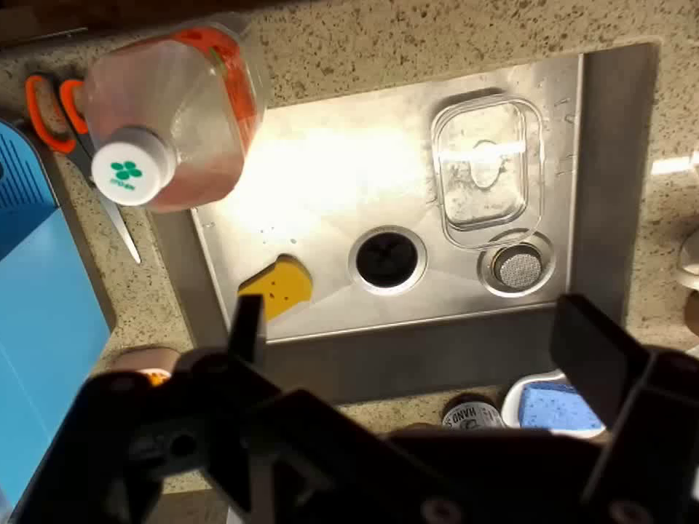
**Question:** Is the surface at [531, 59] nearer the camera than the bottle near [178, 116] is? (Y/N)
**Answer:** N

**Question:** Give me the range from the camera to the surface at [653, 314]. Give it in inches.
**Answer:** around 25.9 in

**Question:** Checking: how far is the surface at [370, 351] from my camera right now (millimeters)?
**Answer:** around 785 mm

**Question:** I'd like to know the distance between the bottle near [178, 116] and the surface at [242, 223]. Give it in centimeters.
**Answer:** around 48.1 cm

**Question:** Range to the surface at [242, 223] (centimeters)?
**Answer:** around 72.7 cm

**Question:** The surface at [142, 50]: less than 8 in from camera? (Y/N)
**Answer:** N

